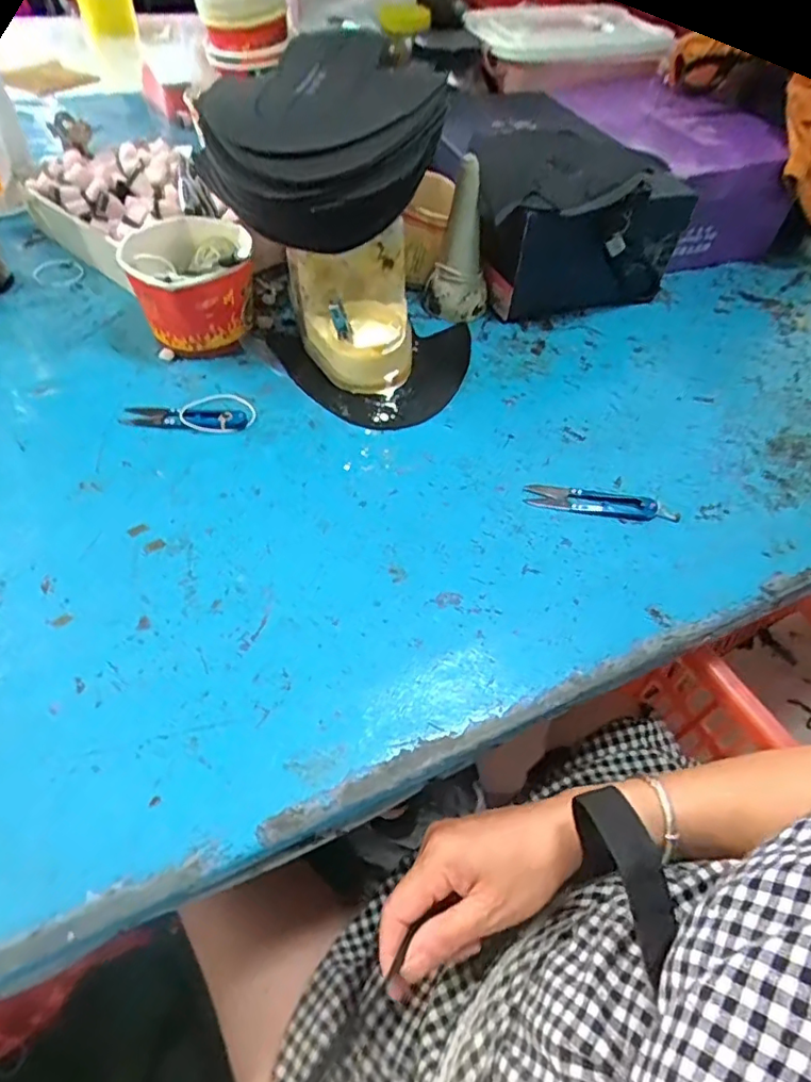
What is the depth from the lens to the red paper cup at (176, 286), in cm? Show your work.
Edge pixels: (184, 215), (184, 357)
True size parallel to the image plane ≈ 13.6 cm
Size in pixels = 357 − 215 = 142 px
Focal length ≈ 600 px
Depth = focal length × true size ÷ size in pixels = 600 × 13.6 ÷ 142 = 57.5 cm
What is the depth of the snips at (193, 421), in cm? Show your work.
Edge pixels: (123, 419), (250, 420)
True size parallel to the image plane ≈ 11.0 cm
Size in pixels = √((250 − 123)² + (420 − 419)²) = 127 px
Depth = focal length × true size ÷ size in pixels = 600 × 11.0 ÷ 127 = 52.0 cm
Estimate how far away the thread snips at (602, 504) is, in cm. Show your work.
Edge pixels: (525, 496), (679, 515)
True size parallel to the image plane ≈ 12.7 cm
Size in pixels = √((679 − 525)² + (515 − 496)²) = 155 px
Depth = focal length × true size ÷ size in pixels = 600 × 12.7 ÷ 155 = 49.2 cm
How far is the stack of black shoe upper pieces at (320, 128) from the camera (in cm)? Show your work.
Edge pixels: (193, 106), (447, 106)
True size parallel to the image plane ≈ 20.8 cm
Size in pixels = 447 − 193 = 254 px
Depth = focal length × true size ÷ size in pixels = 600 × 20.8 ÷ 254 = 49.1 cm
